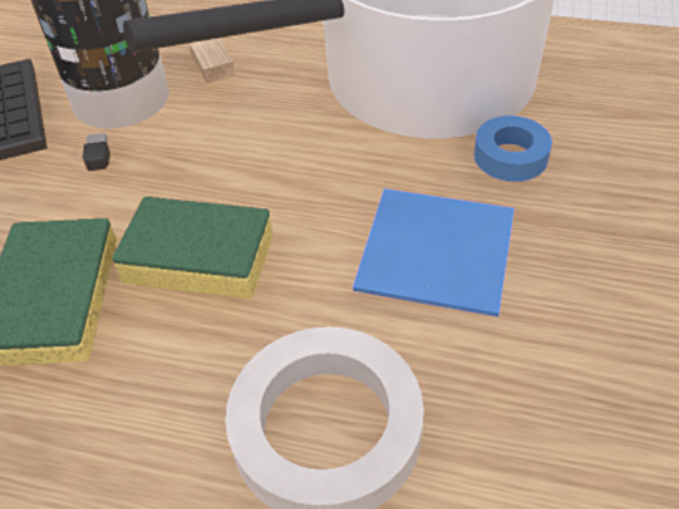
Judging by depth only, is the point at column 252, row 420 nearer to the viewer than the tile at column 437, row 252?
Yes

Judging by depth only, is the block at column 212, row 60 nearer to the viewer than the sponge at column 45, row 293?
No

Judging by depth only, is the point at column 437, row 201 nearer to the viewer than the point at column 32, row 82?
Yes

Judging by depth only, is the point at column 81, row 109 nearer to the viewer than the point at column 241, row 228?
No

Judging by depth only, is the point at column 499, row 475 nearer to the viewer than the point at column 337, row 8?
Yes

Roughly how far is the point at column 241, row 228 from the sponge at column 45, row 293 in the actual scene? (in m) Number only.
0.138

